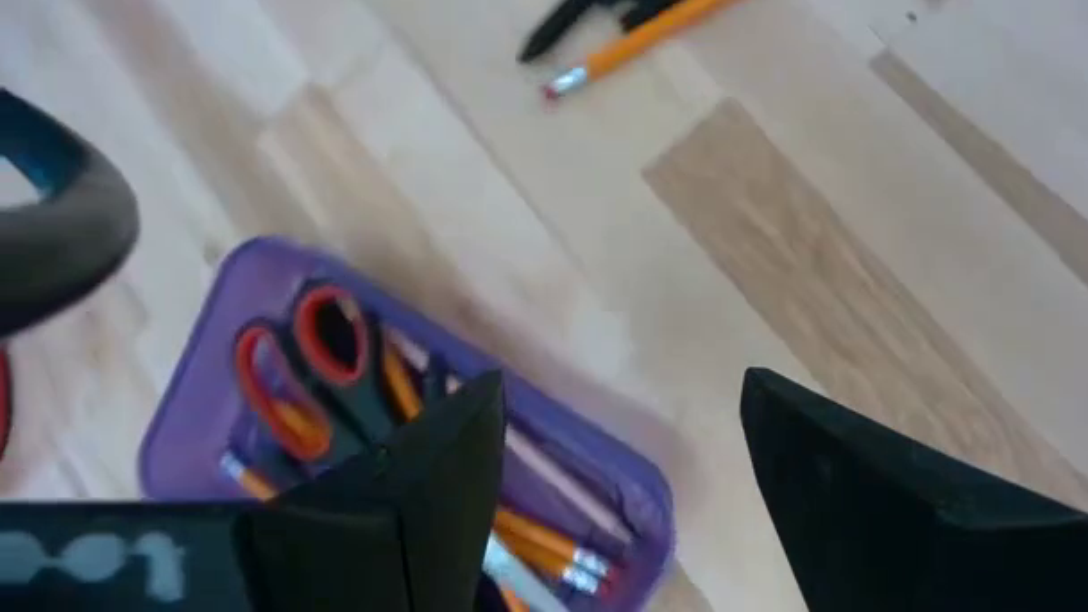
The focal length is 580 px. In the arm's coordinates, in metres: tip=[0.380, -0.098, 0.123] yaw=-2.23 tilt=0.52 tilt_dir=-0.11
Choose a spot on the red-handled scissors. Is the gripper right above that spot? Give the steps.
Red-handled scissors: pixel (324, 408)
Where the gripper would land: (695, 369)
Offset right in the image ≈ -0.152 m
Offset up in the image ≈ -0.016 m
Image right, in the arm's axes = (cos(yaw), sin(yaw)) = (cos(-2.23), sin(-2.23)) = (-0.612, -0.790)
Image up, in the arm's axes = (-sin(yaw), cos(yaw)) = (0.790, -0.612)
Move = offset right × image right + offset up × image up = -0.152 × (-0.612, -0.790) + (-0.016) × (0.790, -0.612) = (0.080, 0.130) m
Goal = tip + move = (0.380, -0.098) + (0.080, 0.130) = (0.460, 0.032) m
Length of the move = √(0.080² + 0.130²) = 0.153 m
Lined up (within 0.02 m)? 0.153 ≥ 0.02, so no
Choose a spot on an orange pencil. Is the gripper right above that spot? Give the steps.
Orange pencil: pixel (689, 15)
Where the gripper would land: (695, 369)
Offset right in the image ≈ 0.003 m
Offset up in the image ≈ 0.140 m
Image right, in the arm's axes = (cos(yaw), sin(yaw)) = (cos(-2.23), sin(-2.23)) = (-0.612, -0.790)
Image up, in the arm's axes = (-sin(yaw), cos(yaw)) = (0.790, -0.612)
Move = offset right × image right + offset up × image up = 0.003 × (-0.612, -0.790) + 0.140 × (0.790, -0.612) = (0.109, -0.088) m
Goal = tip + move = (0.380, -0.098) + (0.109, -0.088) = (0.489, -0.186) m
Length of the move = √(0.109² + (-0.088)²) = 0.140 m
Lined up (within 0.02 m)? 0.140 ≥ 0.02, so no
